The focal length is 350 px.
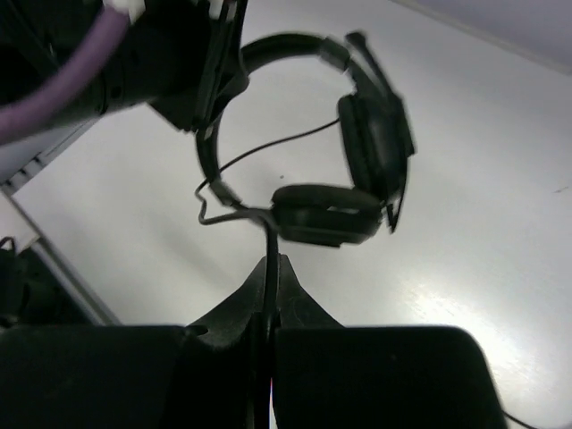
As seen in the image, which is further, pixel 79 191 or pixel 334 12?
pixel 334 12

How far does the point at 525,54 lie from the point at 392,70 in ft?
0.69

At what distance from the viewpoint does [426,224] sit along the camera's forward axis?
1.522 feet

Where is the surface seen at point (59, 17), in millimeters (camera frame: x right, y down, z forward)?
(-81, -71, 124)

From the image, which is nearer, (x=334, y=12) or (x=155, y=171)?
(x=155, y=171)

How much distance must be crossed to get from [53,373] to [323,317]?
0.200 ft

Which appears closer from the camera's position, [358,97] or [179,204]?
[358,97]

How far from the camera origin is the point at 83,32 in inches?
5.26

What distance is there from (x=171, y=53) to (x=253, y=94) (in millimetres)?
417

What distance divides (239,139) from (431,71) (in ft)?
1.07

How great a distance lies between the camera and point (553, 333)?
1.297 ft

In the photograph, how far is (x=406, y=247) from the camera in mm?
456

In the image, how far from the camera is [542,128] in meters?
0.50

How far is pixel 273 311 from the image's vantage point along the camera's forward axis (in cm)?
8.7

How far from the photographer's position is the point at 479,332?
0.41 m

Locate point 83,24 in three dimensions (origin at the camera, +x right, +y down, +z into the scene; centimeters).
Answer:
(-7.7, -7.2, 13.1)

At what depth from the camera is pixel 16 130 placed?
0.14 metres
